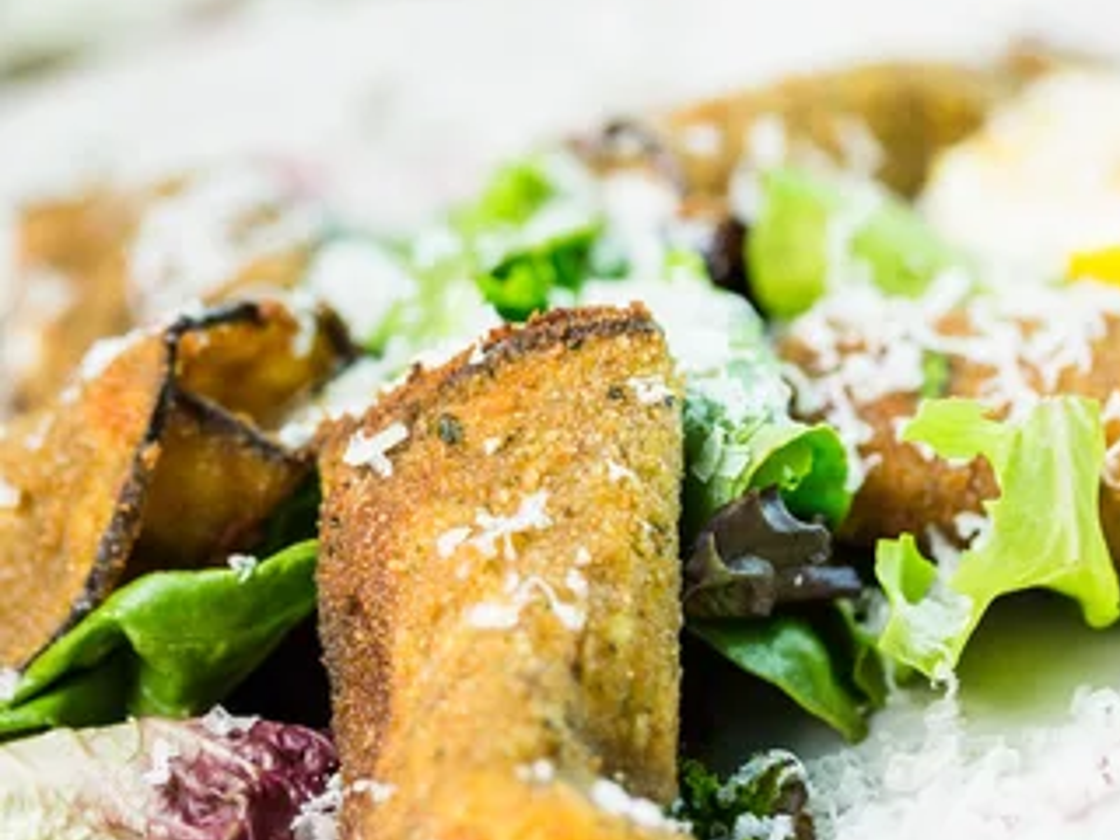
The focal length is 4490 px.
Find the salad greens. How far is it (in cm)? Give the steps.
Pixel: (1009, 530)
Endpoints: (908, 670), (1093, 400)
Apparent size = sqrt((1093 - 908)^2 + (670 - 400)^2) = 327 px
Physical size: about 3.7 cm
Depth = focal length * physical size / apparent size = 4490 * 3.7 / 327 = 50.8 cm
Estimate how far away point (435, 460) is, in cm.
49.5
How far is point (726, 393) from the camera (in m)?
0.508
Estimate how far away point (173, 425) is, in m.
0.512
